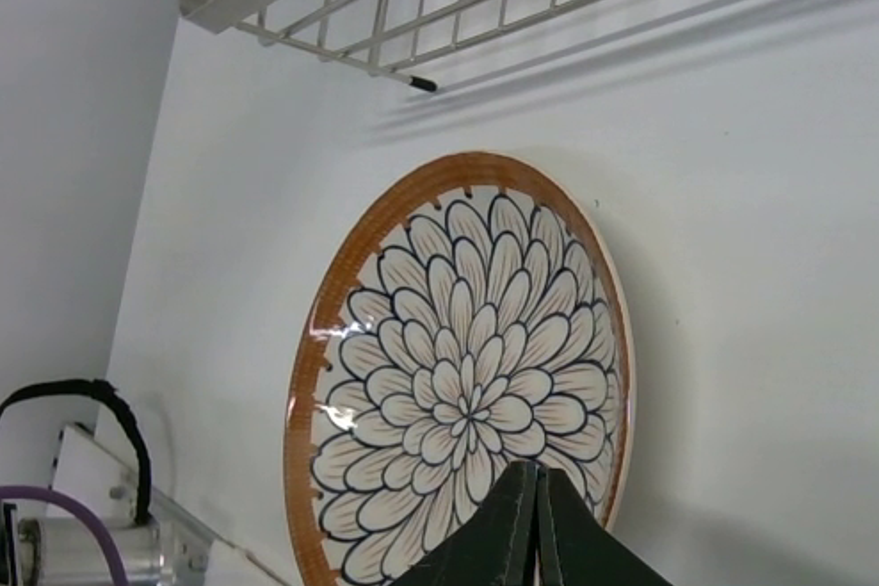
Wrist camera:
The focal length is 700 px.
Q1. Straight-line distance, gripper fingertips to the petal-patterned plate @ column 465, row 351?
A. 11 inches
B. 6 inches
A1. B. 6 inches

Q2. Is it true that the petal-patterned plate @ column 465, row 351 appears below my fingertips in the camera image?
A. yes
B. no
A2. B. no

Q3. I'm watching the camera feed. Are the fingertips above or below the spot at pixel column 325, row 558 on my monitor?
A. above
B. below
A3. A. above

